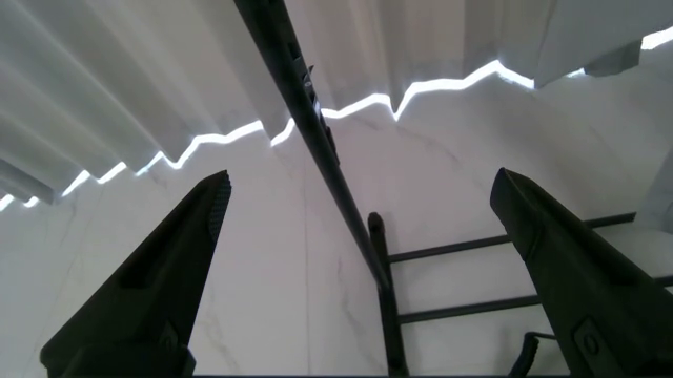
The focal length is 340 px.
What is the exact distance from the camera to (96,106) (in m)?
1.089

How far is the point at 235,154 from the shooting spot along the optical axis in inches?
46.84

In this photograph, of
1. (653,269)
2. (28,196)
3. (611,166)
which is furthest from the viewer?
(28,196)

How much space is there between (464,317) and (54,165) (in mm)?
1452

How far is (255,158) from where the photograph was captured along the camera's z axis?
1.156m

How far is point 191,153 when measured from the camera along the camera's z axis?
125.0cm

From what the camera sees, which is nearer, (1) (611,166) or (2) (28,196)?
(1) (611,166)

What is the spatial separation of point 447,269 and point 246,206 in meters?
0.602

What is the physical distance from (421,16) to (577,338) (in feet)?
3.306

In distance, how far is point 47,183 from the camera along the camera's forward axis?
127.8cm

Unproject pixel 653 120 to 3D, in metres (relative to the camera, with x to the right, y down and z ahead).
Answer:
(0.828, -0.185, 0.872)

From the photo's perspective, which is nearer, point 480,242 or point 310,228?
point 480,242

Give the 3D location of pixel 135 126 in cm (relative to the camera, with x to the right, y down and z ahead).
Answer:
(-68.6, -22.6, 117.6)

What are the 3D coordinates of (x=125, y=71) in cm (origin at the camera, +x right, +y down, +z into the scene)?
(-62.9, -36.4, 102.7)

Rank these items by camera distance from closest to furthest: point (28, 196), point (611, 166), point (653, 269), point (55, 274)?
1. point (653, 269)
2. point (611, 166)
3. point (55, 274)
4. point (28, 196)

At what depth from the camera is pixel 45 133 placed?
44.83 inches

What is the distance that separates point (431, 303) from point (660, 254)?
0.477 meters

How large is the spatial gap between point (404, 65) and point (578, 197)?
0.605 metres

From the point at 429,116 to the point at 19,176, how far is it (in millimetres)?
1461

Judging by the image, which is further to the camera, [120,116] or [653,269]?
[120,116]

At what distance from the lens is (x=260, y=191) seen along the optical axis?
3.488 feet

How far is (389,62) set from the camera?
1018 millimetres

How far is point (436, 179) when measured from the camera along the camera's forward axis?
3.063ft
